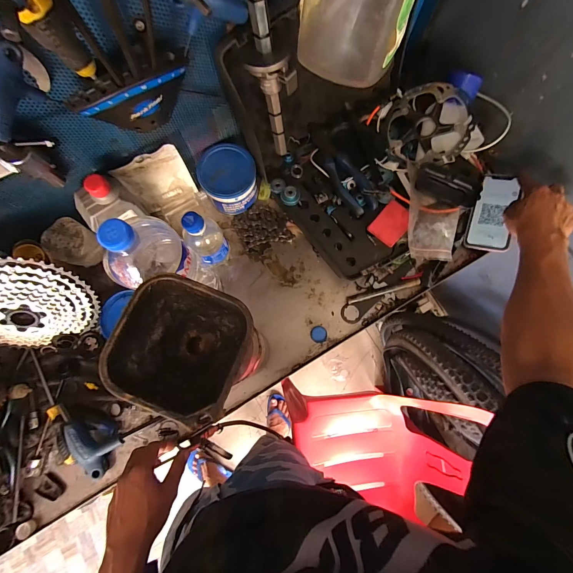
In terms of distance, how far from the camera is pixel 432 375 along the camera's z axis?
0.920 meters

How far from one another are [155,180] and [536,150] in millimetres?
684

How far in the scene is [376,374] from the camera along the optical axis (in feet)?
4.426

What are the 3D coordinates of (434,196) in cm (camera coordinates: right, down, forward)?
(27.0, -16.4, 54.2)

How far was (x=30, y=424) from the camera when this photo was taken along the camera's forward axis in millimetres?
519

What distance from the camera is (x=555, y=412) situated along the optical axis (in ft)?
0.840

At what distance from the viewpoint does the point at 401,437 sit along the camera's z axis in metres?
0.930

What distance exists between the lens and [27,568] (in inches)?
47.07

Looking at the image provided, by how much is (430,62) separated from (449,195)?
29.7 cm

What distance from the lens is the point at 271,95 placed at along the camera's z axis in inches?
16.08

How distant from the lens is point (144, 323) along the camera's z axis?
233mm

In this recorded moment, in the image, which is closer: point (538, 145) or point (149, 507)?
point (149, 507)

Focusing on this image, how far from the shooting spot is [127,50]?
11.74 inches

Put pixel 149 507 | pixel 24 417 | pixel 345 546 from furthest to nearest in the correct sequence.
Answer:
pixel 24 417 > pixel 149 507 > pixel 345 546

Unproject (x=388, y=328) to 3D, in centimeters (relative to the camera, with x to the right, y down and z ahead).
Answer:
(41.8, 17.2, 120.7)

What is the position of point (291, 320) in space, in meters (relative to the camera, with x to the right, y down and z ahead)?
(0.009, 0.065, 0.575)

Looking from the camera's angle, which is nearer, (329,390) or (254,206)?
(254,206)

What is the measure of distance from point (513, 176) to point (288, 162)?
1.441ft

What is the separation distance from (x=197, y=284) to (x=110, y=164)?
0.373 metres

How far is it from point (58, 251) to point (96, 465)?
0.372m

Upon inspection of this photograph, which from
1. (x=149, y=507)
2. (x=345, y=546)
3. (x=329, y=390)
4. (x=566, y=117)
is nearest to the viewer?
(x=345, y=546)

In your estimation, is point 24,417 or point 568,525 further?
point 24,417

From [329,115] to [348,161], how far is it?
0.102 meters
